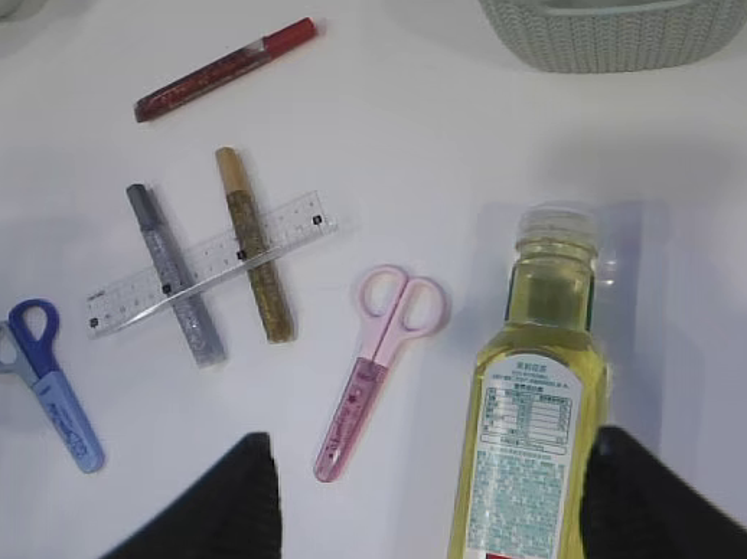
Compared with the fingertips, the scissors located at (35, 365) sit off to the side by 23.5 cm to the left.
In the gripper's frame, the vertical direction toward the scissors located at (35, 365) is down.
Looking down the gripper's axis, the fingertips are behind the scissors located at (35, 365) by 28.9 cm.
